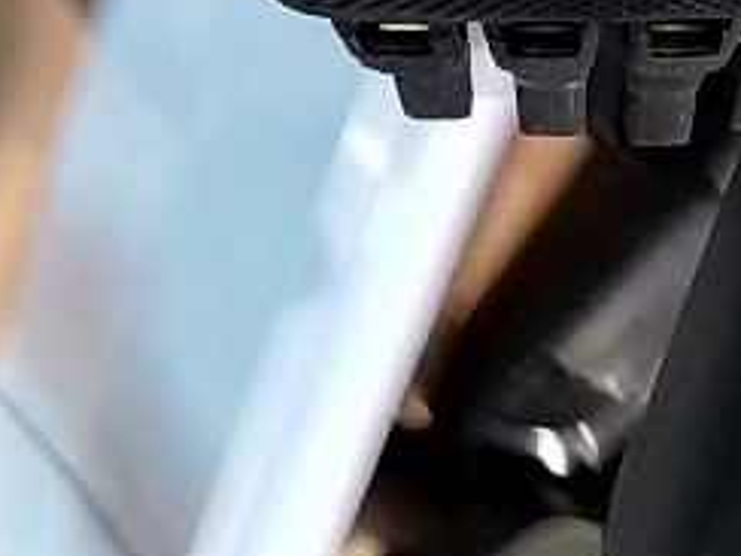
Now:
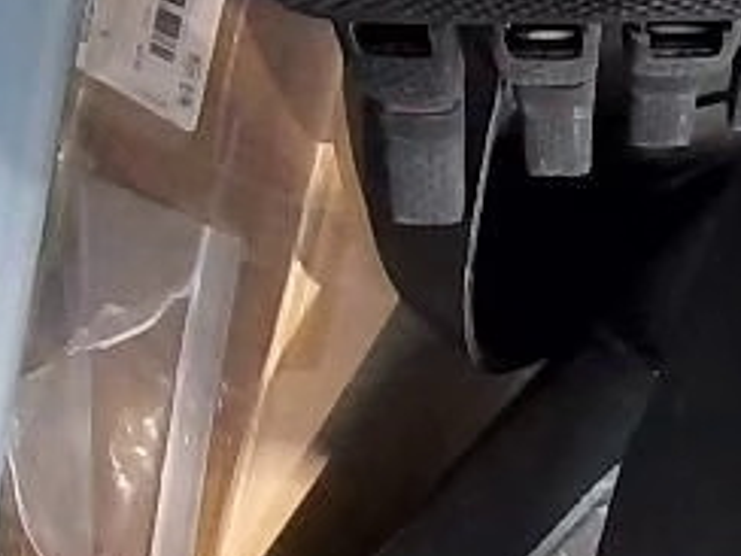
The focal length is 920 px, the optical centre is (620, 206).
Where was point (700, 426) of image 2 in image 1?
on the gripper
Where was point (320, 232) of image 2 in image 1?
hidden
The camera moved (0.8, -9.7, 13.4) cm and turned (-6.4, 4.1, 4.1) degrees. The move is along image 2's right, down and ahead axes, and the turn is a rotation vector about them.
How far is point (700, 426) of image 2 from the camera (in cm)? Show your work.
Match in image 1: it moves with the camera, so can't triangulate
Depth by eye ≈ 7.4 cm
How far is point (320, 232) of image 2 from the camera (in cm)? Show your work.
Match in image 1: hidden, so can't triangulate
Depth by eye ≈ 24.4 cm
